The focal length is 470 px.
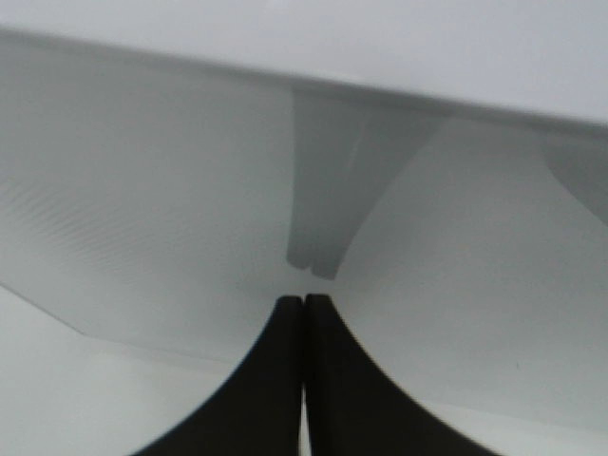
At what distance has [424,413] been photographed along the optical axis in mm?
69

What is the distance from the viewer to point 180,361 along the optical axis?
11.69 inches

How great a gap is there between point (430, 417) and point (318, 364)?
0.024m

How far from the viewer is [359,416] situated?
0.068m

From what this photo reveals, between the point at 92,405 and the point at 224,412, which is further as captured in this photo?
the point at 92,405

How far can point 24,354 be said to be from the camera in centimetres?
29.8

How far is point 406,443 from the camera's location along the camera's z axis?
0.060 meters

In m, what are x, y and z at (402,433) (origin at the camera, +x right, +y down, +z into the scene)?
(0.013, 0.030, 0.063)

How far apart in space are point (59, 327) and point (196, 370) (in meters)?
0.095

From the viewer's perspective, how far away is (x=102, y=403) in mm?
285

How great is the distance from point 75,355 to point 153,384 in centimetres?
5.4

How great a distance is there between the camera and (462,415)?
27.6 centimetres

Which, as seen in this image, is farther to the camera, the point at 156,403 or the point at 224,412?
the point at 156,403

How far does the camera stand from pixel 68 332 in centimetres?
30.5

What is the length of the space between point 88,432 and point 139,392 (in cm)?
3.4

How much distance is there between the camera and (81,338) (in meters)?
0.302

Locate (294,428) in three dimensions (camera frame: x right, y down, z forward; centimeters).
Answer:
(-0.1, 3.1, 6.6)

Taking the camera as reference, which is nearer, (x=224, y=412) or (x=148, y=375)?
(x=224, y=412)

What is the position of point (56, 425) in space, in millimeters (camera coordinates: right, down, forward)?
(-144, 128, 278)

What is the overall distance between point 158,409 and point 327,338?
231mm

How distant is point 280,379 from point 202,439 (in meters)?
0.020
